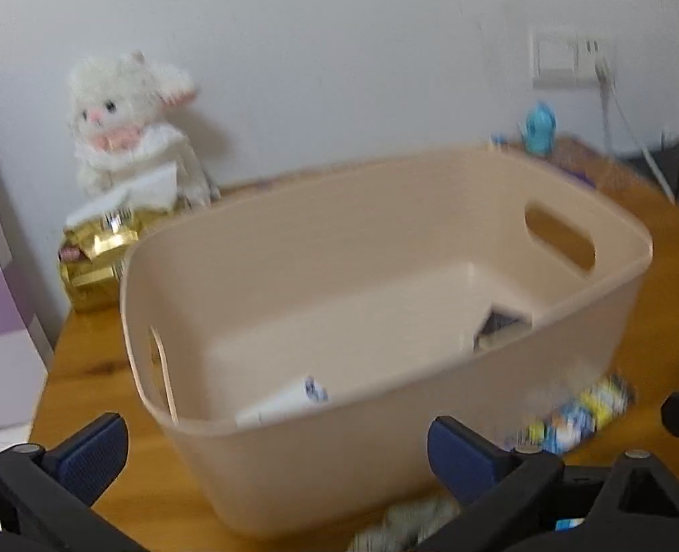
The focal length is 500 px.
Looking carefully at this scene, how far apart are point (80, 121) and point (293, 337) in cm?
34.0

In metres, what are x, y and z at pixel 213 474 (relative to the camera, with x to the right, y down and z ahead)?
(-0.052, 0.084, 0.195)

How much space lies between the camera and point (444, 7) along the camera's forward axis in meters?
0.594

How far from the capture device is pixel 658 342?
34.2cm

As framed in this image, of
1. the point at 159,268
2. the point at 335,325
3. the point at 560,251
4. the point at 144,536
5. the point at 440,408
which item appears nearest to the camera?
the point at 440,408

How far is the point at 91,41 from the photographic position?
515 mm

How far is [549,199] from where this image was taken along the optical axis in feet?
1.115

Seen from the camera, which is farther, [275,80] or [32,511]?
[275,80]

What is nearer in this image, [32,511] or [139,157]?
[32,511]

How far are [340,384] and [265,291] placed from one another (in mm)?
91

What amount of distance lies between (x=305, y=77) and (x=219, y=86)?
0.362ft

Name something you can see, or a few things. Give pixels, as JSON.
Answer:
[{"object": "dark packet", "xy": [501, 326]}]

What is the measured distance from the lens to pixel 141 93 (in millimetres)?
483

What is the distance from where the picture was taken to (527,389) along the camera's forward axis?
23.4 cm

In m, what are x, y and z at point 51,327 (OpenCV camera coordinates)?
(-0.437, 0.076, 0.673)

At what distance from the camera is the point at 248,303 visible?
37.4cm

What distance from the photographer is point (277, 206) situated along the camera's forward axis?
0.350 metres

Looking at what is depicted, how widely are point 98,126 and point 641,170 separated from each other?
0.761 m
